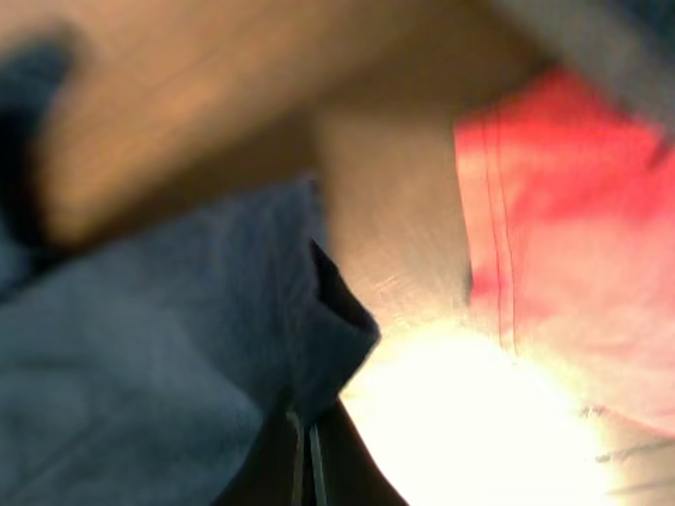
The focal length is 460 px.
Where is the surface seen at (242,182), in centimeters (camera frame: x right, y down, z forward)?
(-5.3, -3.9, 25.0)

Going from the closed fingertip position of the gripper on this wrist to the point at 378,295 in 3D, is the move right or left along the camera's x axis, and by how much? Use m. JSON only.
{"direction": "right", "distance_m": 0.028}

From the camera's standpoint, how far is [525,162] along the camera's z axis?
20.6 cm

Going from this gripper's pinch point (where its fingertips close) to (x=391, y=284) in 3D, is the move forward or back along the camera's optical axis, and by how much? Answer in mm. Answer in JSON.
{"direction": "forward", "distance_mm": 140}

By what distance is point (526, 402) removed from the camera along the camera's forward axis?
0.224 meters

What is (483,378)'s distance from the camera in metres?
0.228

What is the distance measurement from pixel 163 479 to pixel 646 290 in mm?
294

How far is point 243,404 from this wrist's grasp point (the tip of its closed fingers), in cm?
19.2

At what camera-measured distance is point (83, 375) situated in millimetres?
298

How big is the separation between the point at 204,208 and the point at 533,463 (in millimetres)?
215

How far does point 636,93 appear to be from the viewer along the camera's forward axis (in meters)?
0.179

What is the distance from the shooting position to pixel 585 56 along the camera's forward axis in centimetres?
18.8

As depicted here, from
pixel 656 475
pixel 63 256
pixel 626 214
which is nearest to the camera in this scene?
pixel 626 214

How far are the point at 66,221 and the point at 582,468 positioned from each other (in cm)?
32.3

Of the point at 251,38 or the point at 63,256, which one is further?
the point at 63,256

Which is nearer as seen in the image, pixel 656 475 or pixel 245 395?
pixel 656 475

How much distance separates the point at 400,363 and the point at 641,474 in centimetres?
11.6

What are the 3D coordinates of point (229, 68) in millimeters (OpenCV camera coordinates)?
(-59, -101, 245)

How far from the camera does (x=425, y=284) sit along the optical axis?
23.0 cm

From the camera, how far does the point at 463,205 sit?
0.721 ft

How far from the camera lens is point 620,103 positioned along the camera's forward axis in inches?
7.35

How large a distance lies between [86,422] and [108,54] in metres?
0.244

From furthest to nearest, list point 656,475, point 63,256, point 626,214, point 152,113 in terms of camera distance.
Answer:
point 63,256 → point 152,113 → point 656,475 → point 626,214

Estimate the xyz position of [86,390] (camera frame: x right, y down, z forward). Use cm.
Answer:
(-17.2, 9.4, 30.0)

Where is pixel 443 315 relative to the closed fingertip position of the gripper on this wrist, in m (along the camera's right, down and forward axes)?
(0.059, -0.004, 0.135)

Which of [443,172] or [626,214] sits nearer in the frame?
[626,214]
